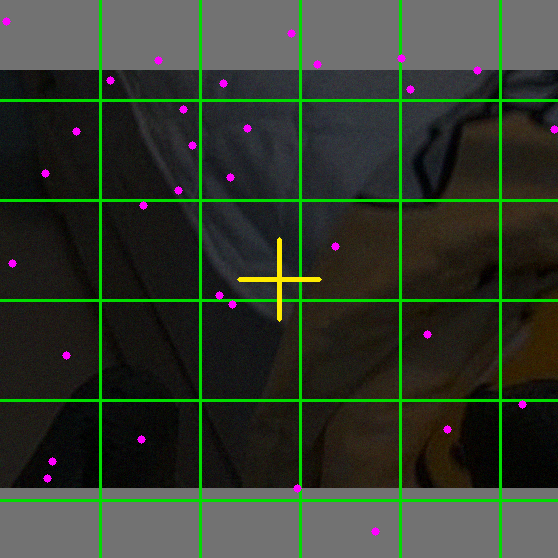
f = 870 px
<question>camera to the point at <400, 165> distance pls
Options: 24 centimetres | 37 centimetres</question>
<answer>37 centimetres</answer>
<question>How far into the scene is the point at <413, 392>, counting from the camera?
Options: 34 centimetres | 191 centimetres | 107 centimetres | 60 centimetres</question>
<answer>34 centimetres</answer>
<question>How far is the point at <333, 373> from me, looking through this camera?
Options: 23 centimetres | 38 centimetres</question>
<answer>38 centimetres</answer>
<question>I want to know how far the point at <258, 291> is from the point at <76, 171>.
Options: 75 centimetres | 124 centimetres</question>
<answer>75 centimetres</answer>
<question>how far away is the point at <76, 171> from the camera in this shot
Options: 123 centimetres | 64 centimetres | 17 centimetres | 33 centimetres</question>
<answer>123 centimetres</answer>
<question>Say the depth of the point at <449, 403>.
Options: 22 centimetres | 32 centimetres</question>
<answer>32 centimetres</answer>
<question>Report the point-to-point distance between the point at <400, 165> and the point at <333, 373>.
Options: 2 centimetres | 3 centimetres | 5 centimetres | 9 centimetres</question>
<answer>9 centimetres</answer>
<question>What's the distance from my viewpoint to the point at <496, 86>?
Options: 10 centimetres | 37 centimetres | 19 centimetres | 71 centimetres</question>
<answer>37 centimetres</answer>
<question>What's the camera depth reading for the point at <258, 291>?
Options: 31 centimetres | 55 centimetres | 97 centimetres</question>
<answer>55 centimetres</answer>
